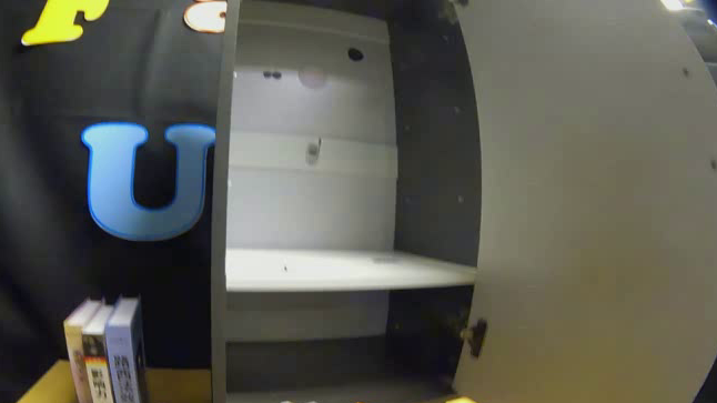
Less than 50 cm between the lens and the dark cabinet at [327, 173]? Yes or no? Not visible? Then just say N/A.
no
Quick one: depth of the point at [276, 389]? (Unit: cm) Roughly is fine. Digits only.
43
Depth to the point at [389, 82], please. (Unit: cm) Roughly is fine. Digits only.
76
